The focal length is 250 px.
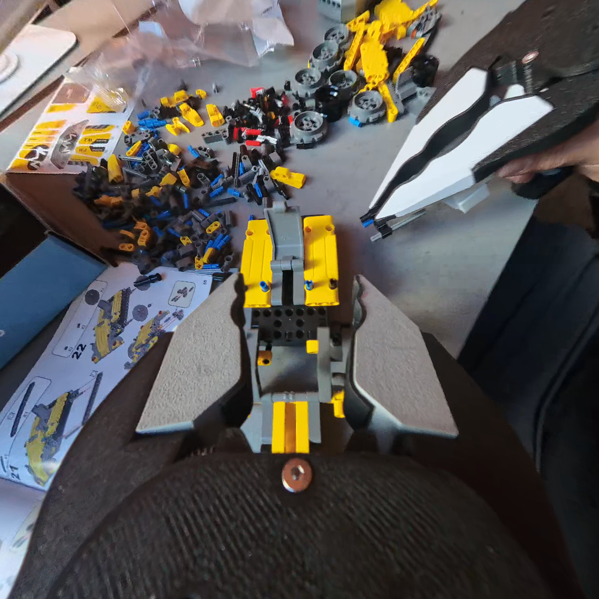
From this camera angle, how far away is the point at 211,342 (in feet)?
0.28

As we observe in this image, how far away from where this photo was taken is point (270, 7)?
1.116 ft

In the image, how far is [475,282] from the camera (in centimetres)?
20.3

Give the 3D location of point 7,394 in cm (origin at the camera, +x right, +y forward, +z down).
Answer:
(-24.2, 20.8, 7.9)

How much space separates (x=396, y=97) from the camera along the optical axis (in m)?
0.27

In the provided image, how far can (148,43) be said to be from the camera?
0.32 metres

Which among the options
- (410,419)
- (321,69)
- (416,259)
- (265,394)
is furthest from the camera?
(321,69)

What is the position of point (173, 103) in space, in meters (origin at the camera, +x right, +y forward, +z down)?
(-0.154, 0.308, -0.240)

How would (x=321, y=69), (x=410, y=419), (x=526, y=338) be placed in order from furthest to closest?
(x=321, y=69) > (x=526, y=338) > (x=410, y=419)

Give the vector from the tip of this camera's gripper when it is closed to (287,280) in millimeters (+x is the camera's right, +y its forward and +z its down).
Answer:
(-9, 36, 1)

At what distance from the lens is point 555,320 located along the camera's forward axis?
25.6 centimetres

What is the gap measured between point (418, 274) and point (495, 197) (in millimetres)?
106

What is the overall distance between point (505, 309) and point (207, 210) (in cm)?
33.8

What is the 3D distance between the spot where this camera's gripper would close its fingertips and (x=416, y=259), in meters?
0.12

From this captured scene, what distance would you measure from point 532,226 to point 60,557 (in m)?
0.43

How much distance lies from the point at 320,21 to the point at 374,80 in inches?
6.27

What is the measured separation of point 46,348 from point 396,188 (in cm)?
31.1

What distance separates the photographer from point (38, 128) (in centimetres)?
31.9

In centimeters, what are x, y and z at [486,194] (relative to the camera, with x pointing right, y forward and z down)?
(13.7, 18.3, -7.7)

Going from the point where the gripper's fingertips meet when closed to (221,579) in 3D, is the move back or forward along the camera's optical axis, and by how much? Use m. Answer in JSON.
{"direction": "back", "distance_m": 0.114}

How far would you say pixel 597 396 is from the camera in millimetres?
207

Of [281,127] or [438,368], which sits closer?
[438,368]

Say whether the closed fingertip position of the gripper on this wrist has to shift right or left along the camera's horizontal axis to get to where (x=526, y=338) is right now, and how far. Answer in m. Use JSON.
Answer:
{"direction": "right", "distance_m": 0.236}

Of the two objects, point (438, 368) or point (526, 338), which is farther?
point (526, 338)

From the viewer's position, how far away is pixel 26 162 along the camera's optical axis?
0.30m

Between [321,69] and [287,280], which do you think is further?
[321,69]

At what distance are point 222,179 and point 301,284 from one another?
156 mm
